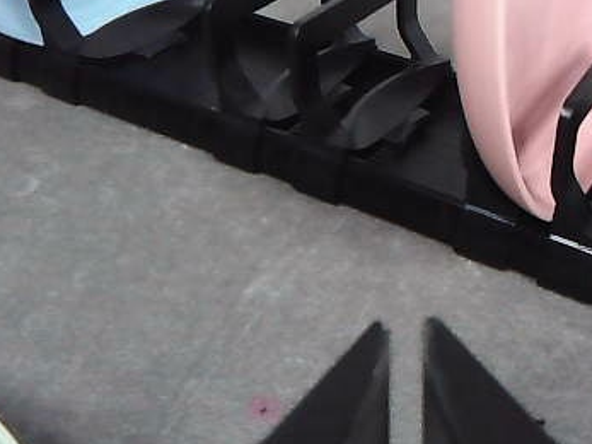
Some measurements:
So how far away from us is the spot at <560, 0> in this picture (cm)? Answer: 31.7 cm
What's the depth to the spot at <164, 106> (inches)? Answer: 15.1 in
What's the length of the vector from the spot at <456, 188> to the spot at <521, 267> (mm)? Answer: 41 mm
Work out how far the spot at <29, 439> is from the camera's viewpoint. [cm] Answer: 25.6 cm
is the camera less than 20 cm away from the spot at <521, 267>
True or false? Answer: false
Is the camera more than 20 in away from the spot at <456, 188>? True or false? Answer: false
